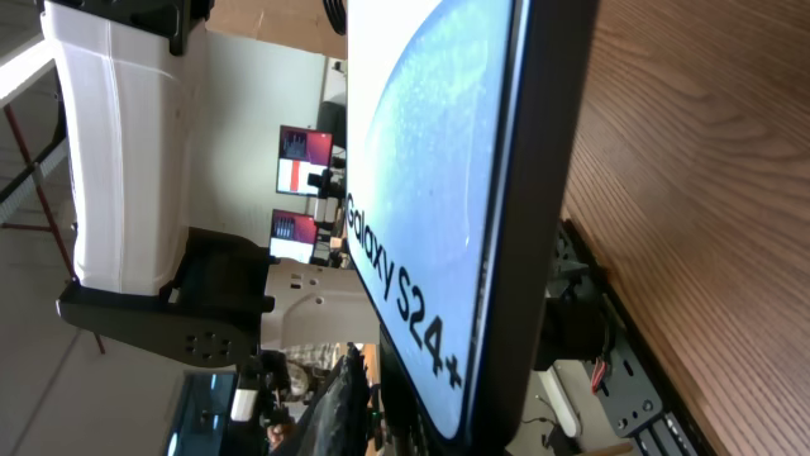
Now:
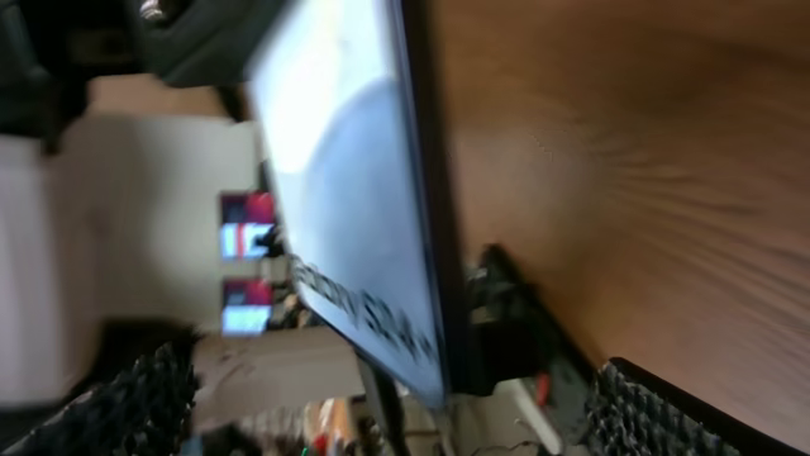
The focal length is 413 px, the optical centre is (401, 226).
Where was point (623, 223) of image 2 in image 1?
[731, 219]
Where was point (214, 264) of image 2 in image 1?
[267, 193]
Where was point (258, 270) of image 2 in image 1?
[307, 208]
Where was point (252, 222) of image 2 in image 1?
[309, 160]
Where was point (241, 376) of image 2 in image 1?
[310, 301]
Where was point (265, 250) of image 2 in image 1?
[317, 189]
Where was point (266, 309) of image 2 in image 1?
[310, 246]
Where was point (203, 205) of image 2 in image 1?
[264, 135]
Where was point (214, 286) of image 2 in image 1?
[265, 215]
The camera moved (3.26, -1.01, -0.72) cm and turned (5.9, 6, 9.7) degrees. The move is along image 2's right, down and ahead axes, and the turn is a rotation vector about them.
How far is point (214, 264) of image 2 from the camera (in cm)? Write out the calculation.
Match in image 1: (267, 193)
Lens distortion: small
Without the rotation = (267, 193) rotated by (-5.9, -6, -9.7) degrees = (217, 263)
Parallax in x = 217 - 214 = 3 px, too small to triangulate
Estimated depth ≈ 360.6 cm
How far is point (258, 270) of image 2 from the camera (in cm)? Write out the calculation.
Match in image 1: (307, 208)
Lens distortion: small
Without the rotation = (307, 208) rotated by (-5.9, -6, -9.7) degrees = (262, 271)
Parallax in x = 262 - 258 = 4 px, too small to triangulate
Estimated depth ≈ 324.3 cm
